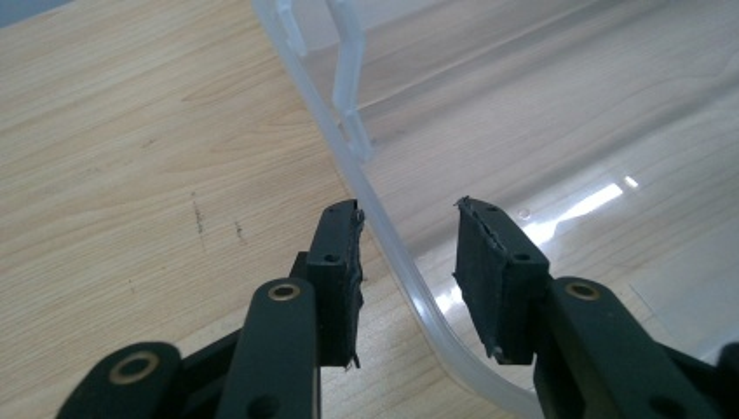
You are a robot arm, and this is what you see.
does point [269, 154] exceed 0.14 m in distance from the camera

yes

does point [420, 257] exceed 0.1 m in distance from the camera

yes

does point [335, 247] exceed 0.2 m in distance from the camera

no

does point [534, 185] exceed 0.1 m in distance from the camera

yes

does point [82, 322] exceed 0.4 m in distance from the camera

no

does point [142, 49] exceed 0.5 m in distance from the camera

no

